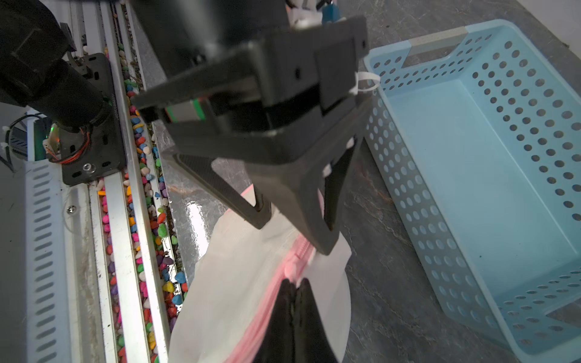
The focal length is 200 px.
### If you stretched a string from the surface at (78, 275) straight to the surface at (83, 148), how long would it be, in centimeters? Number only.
14.7

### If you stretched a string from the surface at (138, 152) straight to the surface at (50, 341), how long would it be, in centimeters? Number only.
21.2

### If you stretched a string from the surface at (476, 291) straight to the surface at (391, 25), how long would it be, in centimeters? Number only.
39.9

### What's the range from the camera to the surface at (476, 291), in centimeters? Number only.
16.8

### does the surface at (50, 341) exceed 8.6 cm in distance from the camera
yes

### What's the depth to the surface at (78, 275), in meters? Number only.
0.231

